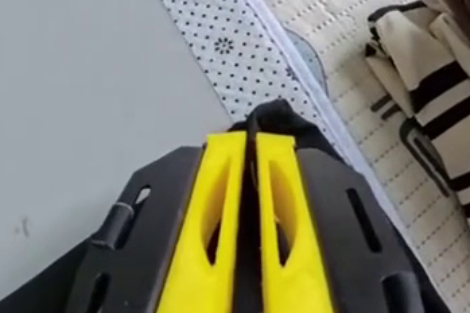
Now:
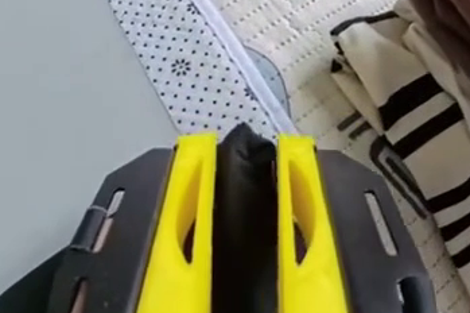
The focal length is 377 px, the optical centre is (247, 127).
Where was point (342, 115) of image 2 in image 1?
[375, 97]
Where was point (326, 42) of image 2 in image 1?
[360, 27]
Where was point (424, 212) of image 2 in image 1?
[448, 191]
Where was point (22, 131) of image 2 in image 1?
[61, 105]
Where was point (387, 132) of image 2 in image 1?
[416, 115]
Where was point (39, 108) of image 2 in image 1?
[79, 82]
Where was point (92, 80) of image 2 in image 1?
[134, 55]
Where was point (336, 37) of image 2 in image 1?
[372, 22]
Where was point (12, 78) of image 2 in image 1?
[49, 52]
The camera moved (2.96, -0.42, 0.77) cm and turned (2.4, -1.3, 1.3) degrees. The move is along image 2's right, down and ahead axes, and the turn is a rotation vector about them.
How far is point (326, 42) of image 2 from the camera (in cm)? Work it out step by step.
Same point in image 1: (360, 27)
Lens distortion: too large to triangulate
Estimated depth ~ 24.1 cm
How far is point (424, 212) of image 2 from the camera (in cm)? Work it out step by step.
Same point in image 1: (448, 191)
Lens distortion: too large to triangulate
Estimated depth ~ 21.2 cm
